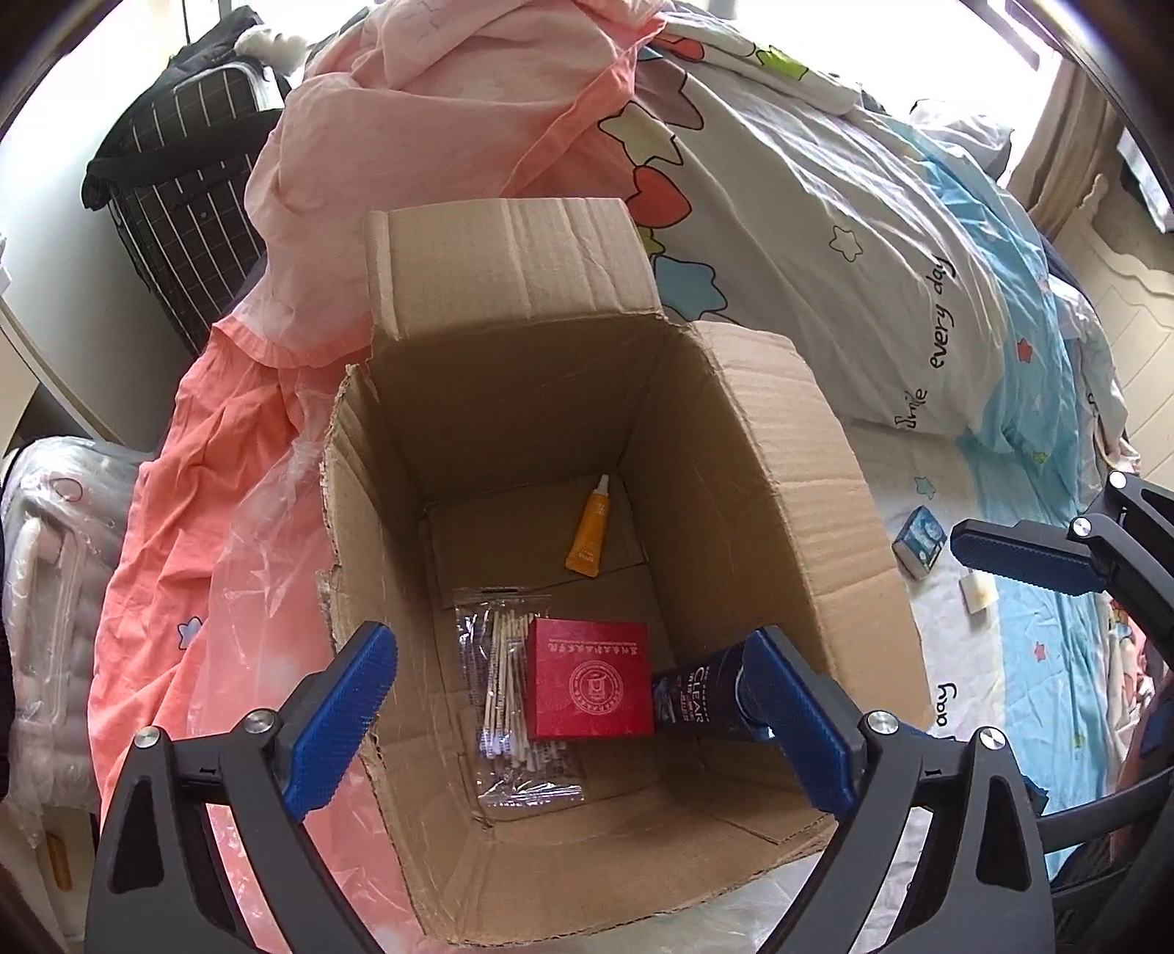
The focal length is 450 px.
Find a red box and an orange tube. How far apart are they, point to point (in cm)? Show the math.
Red box: pixel (591, 679), depth: about 23.7 cm
Orange tube: pixel (588, 536), depth: about 30.7 cm
Offset across the image: about 7.5 cm
Depth offset = 30.7 - 23.7 = 7.0 cm
Straight-line distance = sqrt(offset across the image^2 + depth offset^2) = sqrt(7.5^2 + 7.0^2) = 10.3 cm
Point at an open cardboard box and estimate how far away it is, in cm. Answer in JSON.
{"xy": [771, 470], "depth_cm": 17.8}
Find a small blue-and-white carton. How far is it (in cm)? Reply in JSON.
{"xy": [919, 540], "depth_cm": 32.9}
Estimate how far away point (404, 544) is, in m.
0.259
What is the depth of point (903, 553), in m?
0.335
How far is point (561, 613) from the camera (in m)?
0.296
